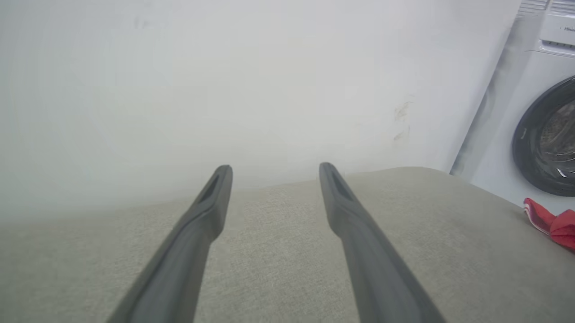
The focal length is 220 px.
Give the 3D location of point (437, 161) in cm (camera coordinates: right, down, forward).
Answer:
(65.4, 3.2, 95.2)

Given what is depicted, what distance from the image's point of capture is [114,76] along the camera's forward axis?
36.3 cm

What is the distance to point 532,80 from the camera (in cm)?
76.2

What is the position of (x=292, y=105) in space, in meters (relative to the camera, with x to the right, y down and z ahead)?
(0.012, -0.117, 0.535)

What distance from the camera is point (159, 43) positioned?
374mm

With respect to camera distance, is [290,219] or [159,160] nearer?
[290,219]

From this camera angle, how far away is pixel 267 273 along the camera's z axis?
8.73 inches

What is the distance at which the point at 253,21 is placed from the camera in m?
0.428

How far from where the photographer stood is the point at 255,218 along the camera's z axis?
30.7 cm

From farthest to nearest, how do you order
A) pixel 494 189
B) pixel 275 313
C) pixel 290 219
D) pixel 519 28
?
pixel 494 189, pixel 519 28, pixel 290 219, pixel 275 313

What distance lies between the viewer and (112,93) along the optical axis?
37.1 centimetres

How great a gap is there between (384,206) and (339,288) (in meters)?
0.194

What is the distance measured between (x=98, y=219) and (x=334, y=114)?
535mm

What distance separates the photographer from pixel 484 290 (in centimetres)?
22.5

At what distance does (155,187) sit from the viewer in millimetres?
460

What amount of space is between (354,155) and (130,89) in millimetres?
596

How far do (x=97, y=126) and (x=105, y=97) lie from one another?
0.056 m

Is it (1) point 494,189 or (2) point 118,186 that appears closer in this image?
(2) point 118,186

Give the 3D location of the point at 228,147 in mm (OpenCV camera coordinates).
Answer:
(-132, -15, 501)

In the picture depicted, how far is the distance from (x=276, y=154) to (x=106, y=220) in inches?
14.33

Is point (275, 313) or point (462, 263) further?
point (462, 263)

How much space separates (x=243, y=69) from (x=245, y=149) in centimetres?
17.7

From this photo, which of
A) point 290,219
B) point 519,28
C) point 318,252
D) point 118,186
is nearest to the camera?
point 318,252
